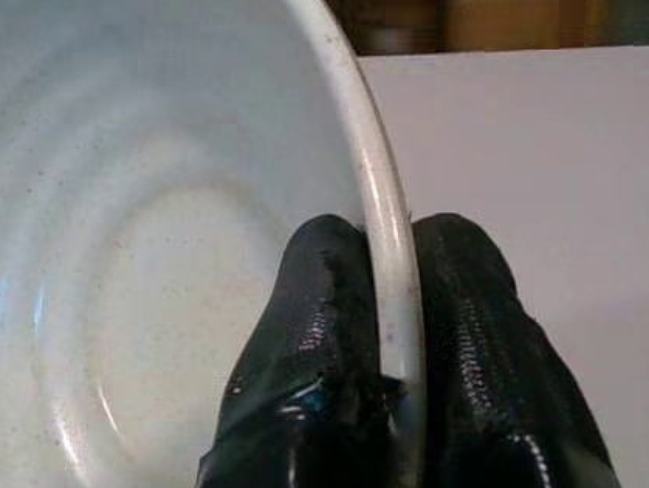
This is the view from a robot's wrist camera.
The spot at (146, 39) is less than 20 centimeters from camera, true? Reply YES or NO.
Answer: YES
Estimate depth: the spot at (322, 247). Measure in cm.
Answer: Somewhere near 7.7 centimeters.
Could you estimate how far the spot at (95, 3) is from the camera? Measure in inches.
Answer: Its depth is about 5.1 inches.
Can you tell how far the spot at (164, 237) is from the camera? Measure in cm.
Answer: That's 14.1 centimeters.
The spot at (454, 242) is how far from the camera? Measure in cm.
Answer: That's 7.8 centimeters.
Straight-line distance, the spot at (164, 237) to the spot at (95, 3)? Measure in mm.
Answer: Roughly 52 millimeters.
